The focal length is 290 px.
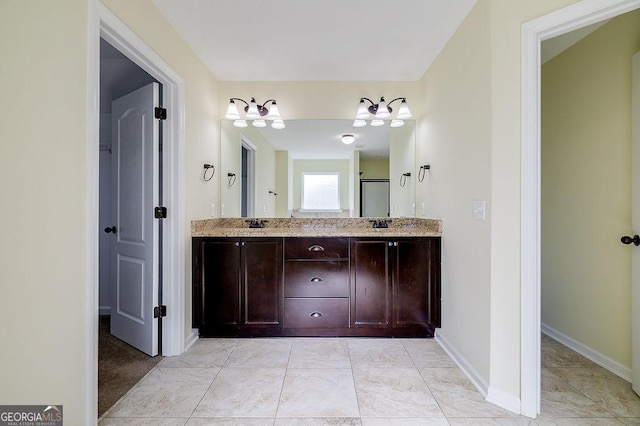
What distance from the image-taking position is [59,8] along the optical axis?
123 cm

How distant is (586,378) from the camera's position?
1911 millimetres

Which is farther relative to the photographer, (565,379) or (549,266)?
(549,266)

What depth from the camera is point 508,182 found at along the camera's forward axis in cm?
160

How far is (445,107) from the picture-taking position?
234 cm

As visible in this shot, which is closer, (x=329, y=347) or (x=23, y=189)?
(x=23, y=189)

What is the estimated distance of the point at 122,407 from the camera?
1.64m

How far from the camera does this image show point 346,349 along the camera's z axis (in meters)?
2.32

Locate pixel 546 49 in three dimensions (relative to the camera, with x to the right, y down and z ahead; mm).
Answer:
(1912, -1380, 2426)

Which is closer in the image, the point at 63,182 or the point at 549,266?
the point at 63,182

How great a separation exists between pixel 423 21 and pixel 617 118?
151 cm

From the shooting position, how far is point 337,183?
10.2 feet

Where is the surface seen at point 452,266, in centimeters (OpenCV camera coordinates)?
(104, 42, 225)

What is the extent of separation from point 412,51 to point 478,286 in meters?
1.93

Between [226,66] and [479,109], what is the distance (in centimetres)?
218

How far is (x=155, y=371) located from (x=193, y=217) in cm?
116

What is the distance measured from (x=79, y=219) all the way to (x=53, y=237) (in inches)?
4.8

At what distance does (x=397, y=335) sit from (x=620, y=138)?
85.9 inches

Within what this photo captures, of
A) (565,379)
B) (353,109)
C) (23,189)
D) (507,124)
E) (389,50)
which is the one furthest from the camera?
(353,109)

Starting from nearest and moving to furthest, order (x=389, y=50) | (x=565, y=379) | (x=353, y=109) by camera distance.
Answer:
1. (x=565, y=379)
2. (x=389, y=50)
3. (x=353, y=109)

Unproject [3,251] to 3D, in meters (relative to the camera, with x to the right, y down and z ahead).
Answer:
(-1.19, 0.14, 1.08)

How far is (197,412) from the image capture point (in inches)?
63.1

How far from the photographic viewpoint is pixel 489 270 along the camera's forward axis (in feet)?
5.57
